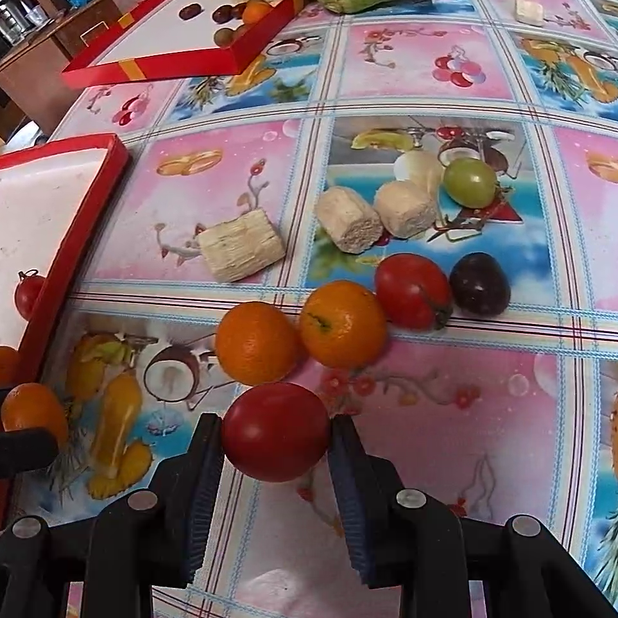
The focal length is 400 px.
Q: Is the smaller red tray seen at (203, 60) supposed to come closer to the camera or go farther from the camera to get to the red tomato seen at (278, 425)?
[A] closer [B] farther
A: A
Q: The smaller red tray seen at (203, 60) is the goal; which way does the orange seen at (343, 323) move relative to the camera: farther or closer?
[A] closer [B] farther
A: B
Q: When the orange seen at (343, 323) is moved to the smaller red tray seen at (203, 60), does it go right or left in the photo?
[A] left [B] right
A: A
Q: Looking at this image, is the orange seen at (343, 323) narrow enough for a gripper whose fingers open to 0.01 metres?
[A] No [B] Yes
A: A
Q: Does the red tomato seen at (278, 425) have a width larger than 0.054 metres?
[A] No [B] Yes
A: A
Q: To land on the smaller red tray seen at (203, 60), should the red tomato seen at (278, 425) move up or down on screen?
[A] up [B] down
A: A
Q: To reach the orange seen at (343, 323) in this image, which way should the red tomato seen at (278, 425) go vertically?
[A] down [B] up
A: B
